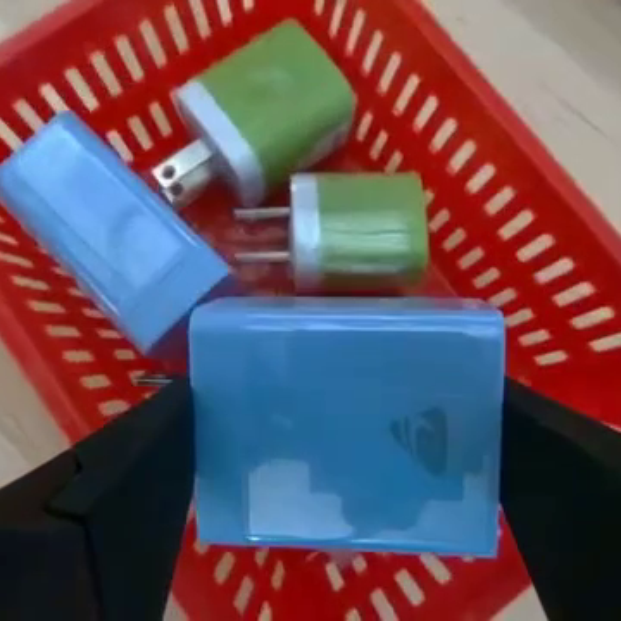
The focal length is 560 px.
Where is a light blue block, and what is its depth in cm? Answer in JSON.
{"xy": [76, 197], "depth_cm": 12.5}
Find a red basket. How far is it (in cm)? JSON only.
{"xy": [609, 351], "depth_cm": 13.4}
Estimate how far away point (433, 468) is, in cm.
9.9
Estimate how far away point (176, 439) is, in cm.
8.7
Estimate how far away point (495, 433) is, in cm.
9.7
